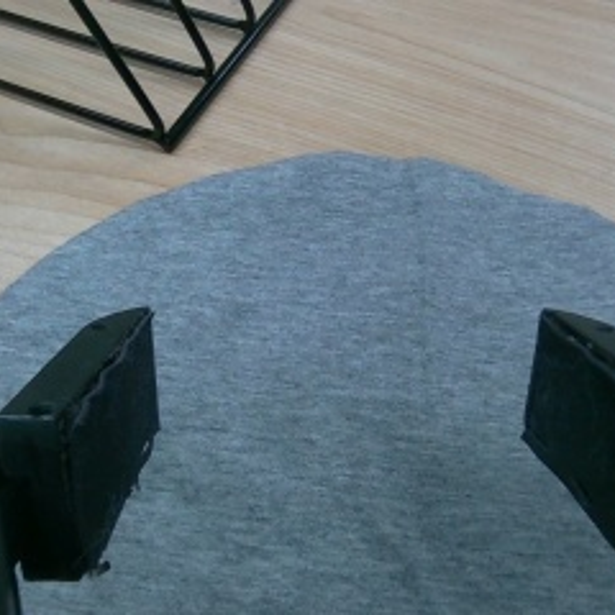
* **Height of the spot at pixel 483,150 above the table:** 0mm
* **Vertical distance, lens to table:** 132mm
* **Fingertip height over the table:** 31mm
